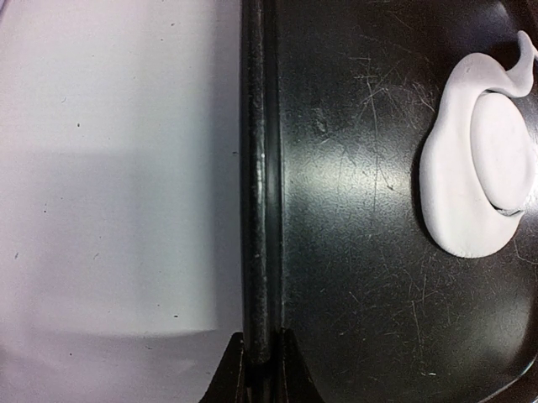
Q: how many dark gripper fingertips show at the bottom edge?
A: There are two fingertips showing.
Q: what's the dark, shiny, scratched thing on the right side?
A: a black tray
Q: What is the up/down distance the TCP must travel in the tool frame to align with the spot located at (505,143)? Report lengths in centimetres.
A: 6.7 cm up
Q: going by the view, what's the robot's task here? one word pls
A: Shaping
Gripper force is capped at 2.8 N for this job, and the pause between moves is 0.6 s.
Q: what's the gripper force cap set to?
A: 2.8 N
